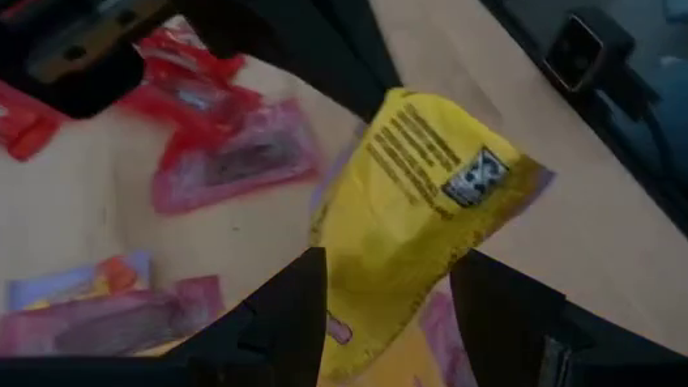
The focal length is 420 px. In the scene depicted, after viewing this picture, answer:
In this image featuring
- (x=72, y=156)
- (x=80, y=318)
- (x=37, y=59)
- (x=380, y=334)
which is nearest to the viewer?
(x=380, y=334)

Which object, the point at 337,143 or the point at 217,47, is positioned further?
the point at 337,143

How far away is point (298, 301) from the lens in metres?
0.075

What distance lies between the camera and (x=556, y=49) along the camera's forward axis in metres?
0.320

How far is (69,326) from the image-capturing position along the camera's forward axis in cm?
22.3

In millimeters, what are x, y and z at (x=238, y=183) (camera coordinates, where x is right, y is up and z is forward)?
(-70, 6, 282)

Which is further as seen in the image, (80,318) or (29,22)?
(80,318)

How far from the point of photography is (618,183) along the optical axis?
0.943 feet

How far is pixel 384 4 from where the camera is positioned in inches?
15.25

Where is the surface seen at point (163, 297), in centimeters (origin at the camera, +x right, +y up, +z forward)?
(-10.2, -5.9, 23.9)

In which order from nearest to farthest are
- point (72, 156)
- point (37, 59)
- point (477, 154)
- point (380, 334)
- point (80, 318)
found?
point (477, 154) → point (380, 334) → point (37, 59) → point (80, 318) → point (72, 156)

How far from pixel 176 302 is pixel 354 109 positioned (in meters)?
0.174

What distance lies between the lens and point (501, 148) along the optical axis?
0.085 meters

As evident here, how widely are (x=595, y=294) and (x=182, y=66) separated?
33.2 cm

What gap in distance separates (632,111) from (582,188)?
67 millimetres

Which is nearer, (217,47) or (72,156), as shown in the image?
(217,47)

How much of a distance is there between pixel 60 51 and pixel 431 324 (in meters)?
0.207

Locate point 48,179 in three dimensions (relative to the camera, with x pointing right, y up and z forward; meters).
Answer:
(-0.199, 0.009, 0.282)

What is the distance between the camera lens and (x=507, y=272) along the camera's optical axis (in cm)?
8.7

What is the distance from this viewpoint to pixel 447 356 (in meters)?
0.223

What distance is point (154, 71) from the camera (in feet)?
1.078

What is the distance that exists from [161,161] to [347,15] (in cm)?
21.7

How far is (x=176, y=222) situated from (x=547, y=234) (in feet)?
0.771
